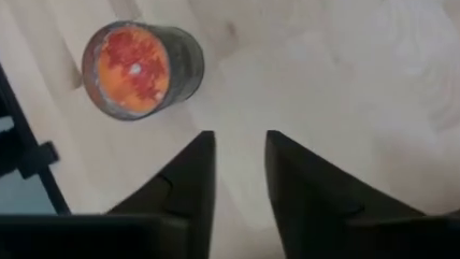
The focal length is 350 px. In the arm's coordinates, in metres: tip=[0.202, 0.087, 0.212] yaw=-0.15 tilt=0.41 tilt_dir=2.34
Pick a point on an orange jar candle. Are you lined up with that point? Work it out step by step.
Orange jar candle: at (142, 67)
Going straight down, the gripper lands at: (295, 80)
Error right in the image ~ -0.106 m
Error up in the image ~ 0.015 m
Image right, in the arm's axes = (cos(yaw), sin(yaw)) = (cos(-0.15), sin(-0.15)) = (0.989, -0.149)
Image up, in the arm's axes = (-sin(yaw), cos(yaw)) = (0.149, 0.989)
Move = error right * image right + error up * image up = -0.106 * (0.989, -0.149) + 0.015 * (0.149, 0.989) = (-0.103, 0.031) m
Target = tip + move = (0.202, 0.087) + (-0.103, 0.031) = (0.099, 0.118) m
Length of the move = sqrt((-0.103)**2 + 0.031**2) = 0.108 m
Lined up (within 0.02 m)? 0.108 >= 0.02, so no
